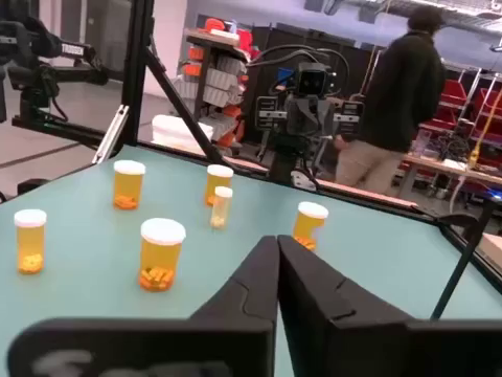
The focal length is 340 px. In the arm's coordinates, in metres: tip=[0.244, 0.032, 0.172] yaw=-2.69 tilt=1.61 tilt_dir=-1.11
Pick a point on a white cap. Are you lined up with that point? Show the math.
White cap: pixel (162, 230)
Where the gripper would land if it went straight down: below the image
Gap right in the image ~ -0.071 m
Gap up in the image ~ 0.217 m
Image right, in the arm's axes = (cos(yaw), sin(yaw)) = (cos(-2.69), sin(-2.69)) = (-0.900, -0.436)
Image up, in the arm's axes = (-sin(yaw), cos(yaw)) = (0.436, -0.900)
Move = gap right * image right + gap up * image up = -0.071 * (-0.900, -0.436) + 0.217 * (0.436, -0.900) = (0.159, -0.164) m
Goal = tip + move = (0.244, 0.032) + (0.159, -0.164) = (0.403, -0.132) m
Distance to move = sqrt(0.159**2 + (-0.164)**2) = 0.228 m
Lined up (within 0.02 m)? 0.228 >= 0.02, so no
